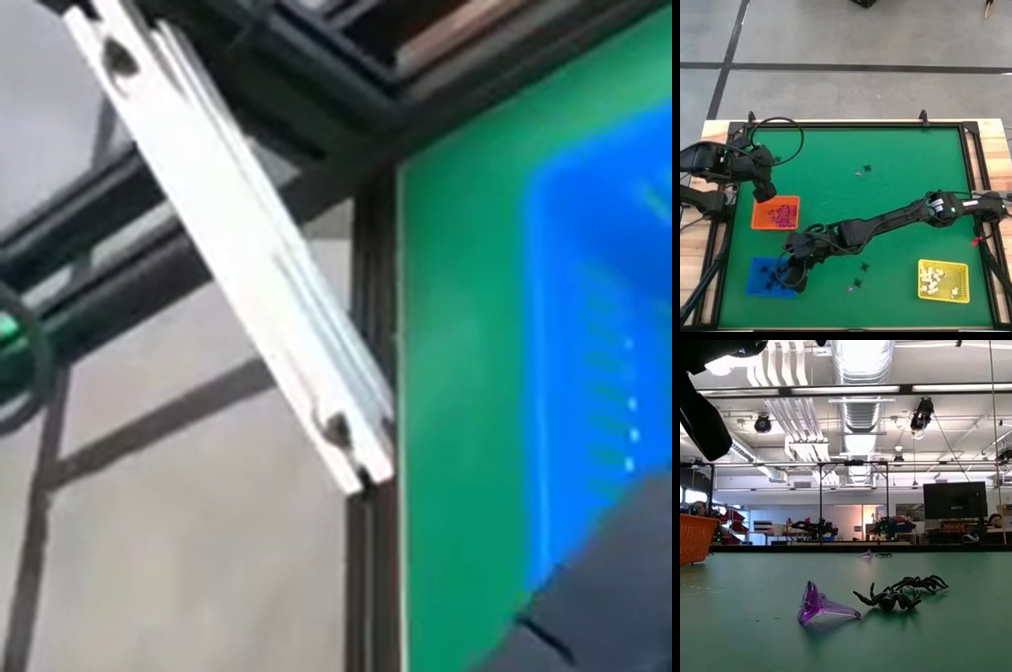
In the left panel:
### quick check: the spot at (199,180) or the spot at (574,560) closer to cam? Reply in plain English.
The spot at (574,560) sits closer.

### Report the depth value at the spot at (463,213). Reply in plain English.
Close to 348 mm.

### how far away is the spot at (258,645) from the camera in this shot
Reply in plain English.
That's 1587 mm.

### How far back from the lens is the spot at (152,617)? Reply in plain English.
Depth: 1801 mm.

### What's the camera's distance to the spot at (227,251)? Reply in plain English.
334 mm from the camera.

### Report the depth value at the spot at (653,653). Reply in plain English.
Around 69 mm.

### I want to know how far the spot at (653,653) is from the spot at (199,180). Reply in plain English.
Roughly 277 mm in a straight line.

